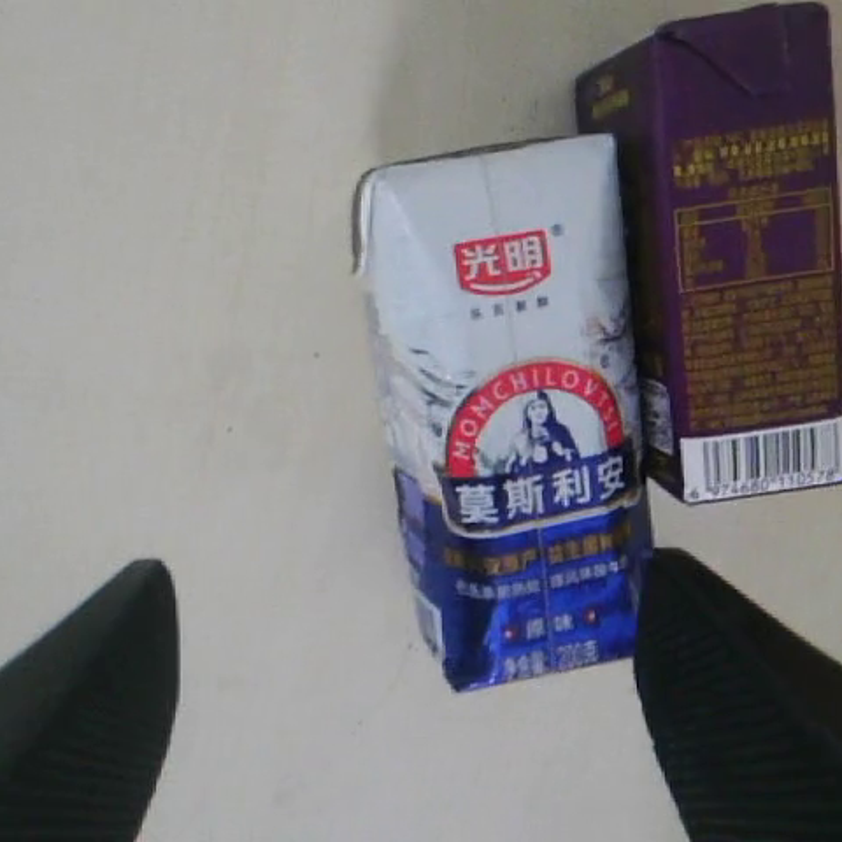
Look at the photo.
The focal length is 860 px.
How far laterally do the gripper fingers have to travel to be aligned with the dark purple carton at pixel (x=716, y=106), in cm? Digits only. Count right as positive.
5.3
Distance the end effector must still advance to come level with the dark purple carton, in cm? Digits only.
5.5
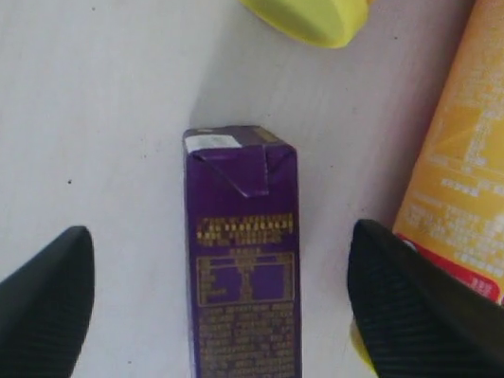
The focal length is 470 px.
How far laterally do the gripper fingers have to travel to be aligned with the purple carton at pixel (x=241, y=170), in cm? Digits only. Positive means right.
0.5
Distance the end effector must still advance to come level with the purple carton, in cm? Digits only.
1.6
